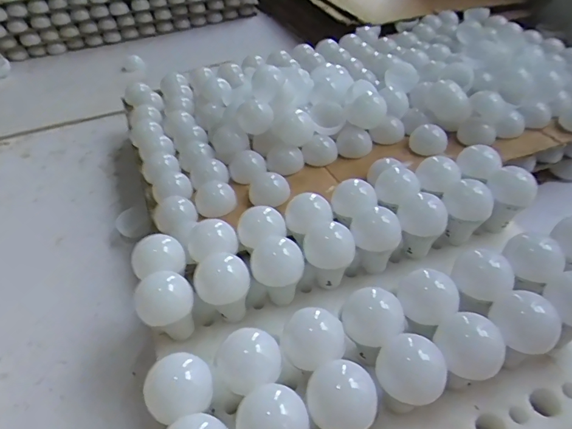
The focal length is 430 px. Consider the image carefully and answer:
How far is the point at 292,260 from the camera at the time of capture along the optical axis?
21.08 inches

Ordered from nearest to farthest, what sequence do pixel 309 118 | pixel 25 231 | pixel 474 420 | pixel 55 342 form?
pixel 474 420
pixel 55 342
pixel 309 118
pixel 25 231

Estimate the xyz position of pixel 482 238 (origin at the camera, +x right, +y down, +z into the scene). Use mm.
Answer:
(304, 37, 668)

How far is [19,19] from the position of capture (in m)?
1.445

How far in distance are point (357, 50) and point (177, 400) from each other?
0.914 meters

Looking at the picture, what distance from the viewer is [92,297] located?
2.329ft

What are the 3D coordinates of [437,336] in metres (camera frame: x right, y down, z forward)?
(0.157, 0.126, 0.446)

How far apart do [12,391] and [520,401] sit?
638 mm

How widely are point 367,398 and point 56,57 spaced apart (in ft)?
5.346

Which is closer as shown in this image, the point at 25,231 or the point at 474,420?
the point at 474,420

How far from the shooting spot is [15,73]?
1448 mm

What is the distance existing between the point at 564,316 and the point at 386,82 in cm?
55.7

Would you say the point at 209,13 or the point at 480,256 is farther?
the point at 209,13

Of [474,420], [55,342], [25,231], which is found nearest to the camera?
[474,420]

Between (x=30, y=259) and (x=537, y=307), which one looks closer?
(x=537, y=307)

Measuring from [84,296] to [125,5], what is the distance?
1.214 m

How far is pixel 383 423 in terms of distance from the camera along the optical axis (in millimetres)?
457

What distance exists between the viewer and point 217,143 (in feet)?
2.615

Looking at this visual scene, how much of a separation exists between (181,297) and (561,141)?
29.46 inches

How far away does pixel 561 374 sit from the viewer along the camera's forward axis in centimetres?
49.0

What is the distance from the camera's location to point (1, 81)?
1.407m

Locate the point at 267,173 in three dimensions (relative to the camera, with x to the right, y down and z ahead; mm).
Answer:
(-31, -69, 726)

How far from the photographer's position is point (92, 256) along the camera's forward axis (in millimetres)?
780
